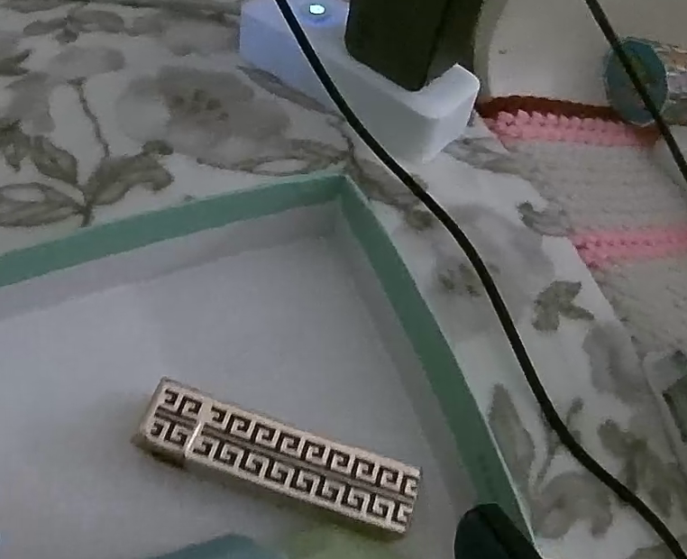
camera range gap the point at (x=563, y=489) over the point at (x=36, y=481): 0.032 metres.
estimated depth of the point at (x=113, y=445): 0.153 metres.
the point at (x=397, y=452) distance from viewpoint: 0.168 metres.
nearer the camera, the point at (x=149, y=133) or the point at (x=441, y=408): The point at (x=441, y=408).
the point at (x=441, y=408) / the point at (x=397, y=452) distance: 0.020 metres.
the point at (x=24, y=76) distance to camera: 0.246 metres.
